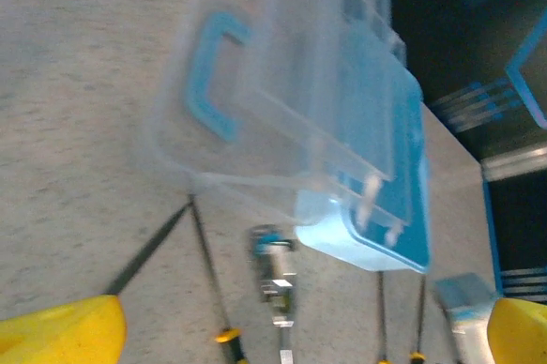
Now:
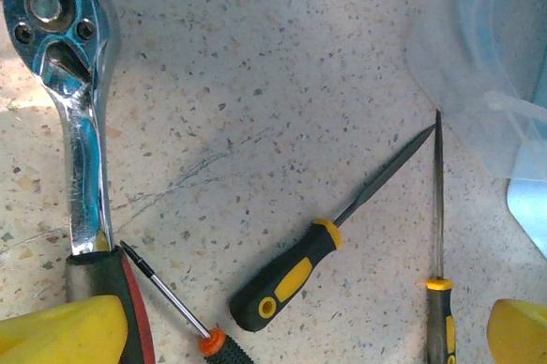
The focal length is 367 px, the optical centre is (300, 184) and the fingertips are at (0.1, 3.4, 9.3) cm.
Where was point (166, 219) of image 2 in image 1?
out of view
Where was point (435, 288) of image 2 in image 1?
[223, 340]
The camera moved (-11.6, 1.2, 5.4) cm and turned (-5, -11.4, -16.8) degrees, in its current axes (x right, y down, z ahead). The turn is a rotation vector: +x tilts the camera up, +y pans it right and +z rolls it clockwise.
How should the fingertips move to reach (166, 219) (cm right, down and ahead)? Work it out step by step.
Match in image 1: out of view, so can't triangulate
Depth by eye: about 13.6 cm
Right of the camera = (x - centre x) * depth / focal length = (166 - 300) * 13.6 / 367 = -5.0 cm
Down from the camera = (y - centre y) * depth / focal length = (219 - 184) * 13.6 / 367 = 1.3 cm
Offset = (right, down, depth) - fingertips = (-5.0, 1.3, 13.6) - (0.1, 3.4, 9.3) = (-5.1, -2.1, 4.3) cm
Between the fingers? no
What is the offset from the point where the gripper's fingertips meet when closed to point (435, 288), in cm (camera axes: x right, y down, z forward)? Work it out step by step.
Match in image 1: (223, 340)
Lens distortion: small
Corrected for the turn = (223, 340) rotated by (5, 11.4, 16.8) degrees = (263, 283)
Disparity in x = 263 - 435 = -172 px
Pixels from centre = 263 - 300 = -37 px
Depth = (focal length * move right - pixels from centre * move ahead) / disparity = (367 * (-11.6) - (-37) * 5.4) / (-172) = (-4257.2 - (-199.8)) / (-172) = -4057.4 / (-172) = 23.6 cm
Right of the camera: about 8.8 cm
Down from the camera: about 6.8 cm
Offset = (right, down, depth) - fingertips = (8.8, 6.8, 23.6) - (0.1, 3.4, 9.3) = (8.7, 3.4, 14.3) cm
Between the fingers? no
